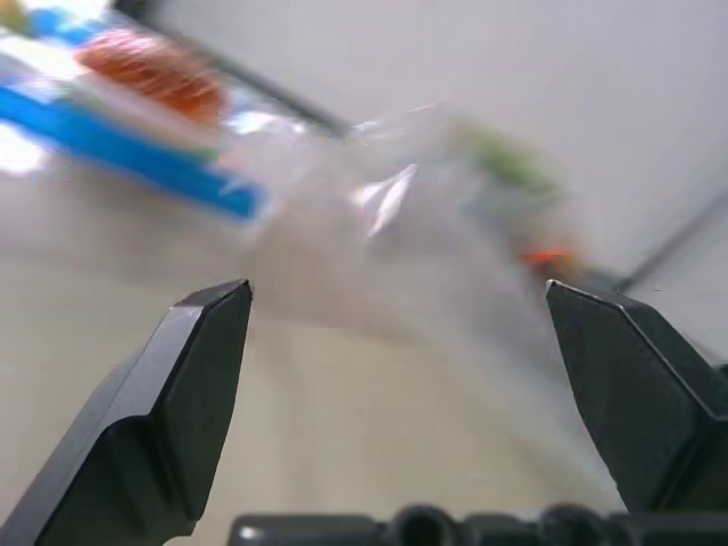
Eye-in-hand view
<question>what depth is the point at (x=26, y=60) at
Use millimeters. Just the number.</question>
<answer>206</answer>
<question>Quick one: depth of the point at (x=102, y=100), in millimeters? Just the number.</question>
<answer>196</answer>
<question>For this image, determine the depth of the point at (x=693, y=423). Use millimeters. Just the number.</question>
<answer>61</answer>
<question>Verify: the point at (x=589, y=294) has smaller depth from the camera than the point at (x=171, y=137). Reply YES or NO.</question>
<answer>YES</answer>
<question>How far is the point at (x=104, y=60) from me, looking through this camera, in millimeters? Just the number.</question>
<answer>206</answer>
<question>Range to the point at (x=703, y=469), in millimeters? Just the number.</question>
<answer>61</answer>
